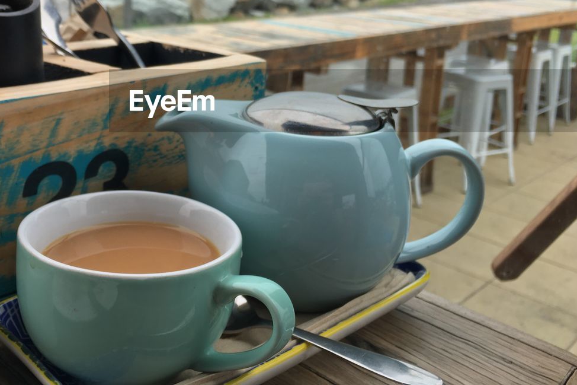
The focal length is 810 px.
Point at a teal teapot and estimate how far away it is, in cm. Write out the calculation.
Position in the image: (317, 187)
Endpoints: (157, 129), (458, 238)
Apparent size = √((458 - 157)² + (238 - 129)²) = 320 px
Real size ≈ 18.0 cm
Distance from the camera = focal length × real size / apparent size = 810 × 18.0 / 320 = 45.6 cm
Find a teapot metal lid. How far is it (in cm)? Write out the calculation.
Position in the image: (318, 114)
Endpoints: (244, 111), (404, 102)
Apparent size = √((404 - 244)² + (111 - 102)²) = 160 px
Real size ≈ 9.4 cm
Distance from the camera = focal length × real size / apparent size = 810 × 9.4 / 160 = 47.6 cm
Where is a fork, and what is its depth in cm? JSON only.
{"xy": [93, 2], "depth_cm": 60.9}
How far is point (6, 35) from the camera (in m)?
0.48
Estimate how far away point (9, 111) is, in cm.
44.9
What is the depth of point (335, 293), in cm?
46.7
